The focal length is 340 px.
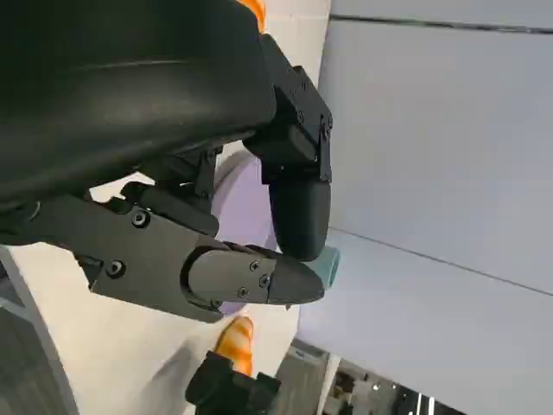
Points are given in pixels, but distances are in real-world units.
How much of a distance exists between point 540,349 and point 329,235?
1.376ft

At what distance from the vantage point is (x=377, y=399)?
9.402 ft

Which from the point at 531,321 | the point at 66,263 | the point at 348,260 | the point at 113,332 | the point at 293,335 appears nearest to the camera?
the point at 66,263

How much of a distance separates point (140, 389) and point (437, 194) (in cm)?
50.2

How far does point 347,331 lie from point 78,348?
0.699 metres

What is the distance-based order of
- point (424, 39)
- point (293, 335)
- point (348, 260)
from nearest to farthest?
point (424, 39) → point (348, 260) → point (293, 335)

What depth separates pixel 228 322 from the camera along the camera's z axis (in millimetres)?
492

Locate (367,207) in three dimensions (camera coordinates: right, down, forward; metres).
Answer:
(0.165, -0.003, 0.650)

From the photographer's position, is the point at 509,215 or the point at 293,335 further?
the point at 293,335

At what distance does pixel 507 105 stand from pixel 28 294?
55.5 cm

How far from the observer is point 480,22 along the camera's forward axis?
1.405ft

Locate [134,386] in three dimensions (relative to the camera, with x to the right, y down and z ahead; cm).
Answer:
(-13.7, 16.7, 31.6)

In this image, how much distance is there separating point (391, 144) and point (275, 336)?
18.59 inches

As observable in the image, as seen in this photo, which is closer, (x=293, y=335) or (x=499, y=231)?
(x=499, y=231)

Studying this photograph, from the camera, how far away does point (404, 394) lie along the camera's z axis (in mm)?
2801

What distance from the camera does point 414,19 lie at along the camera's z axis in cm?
46.4

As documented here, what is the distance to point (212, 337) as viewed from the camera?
449 millimetres

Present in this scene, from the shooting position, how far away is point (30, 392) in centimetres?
105.1

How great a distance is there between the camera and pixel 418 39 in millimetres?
472

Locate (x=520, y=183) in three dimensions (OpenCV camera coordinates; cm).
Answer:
(34.6, -3.6, 48.7)

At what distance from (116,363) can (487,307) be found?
1.961 ft

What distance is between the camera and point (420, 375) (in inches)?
30.20

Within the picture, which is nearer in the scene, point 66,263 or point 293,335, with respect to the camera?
point 66,263
